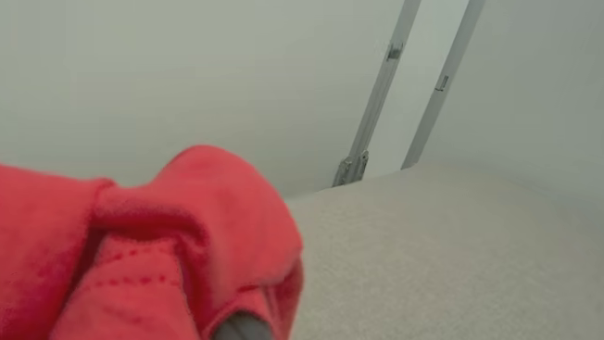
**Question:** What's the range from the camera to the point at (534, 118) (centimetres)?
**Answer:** 103.1 cm

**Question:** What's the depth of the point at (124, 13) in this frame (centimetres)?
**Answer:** 58.9 cm

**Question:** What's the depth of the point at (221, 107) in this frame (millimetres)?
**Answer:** 809 mm

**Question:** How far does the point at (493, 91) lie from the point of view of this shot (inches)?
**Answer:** 42.8 in

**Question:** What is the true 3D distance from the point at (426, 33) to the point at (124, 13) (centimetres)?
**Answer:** 75.0 cm

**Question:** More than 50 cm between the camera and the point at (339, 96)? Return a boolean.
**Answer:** True

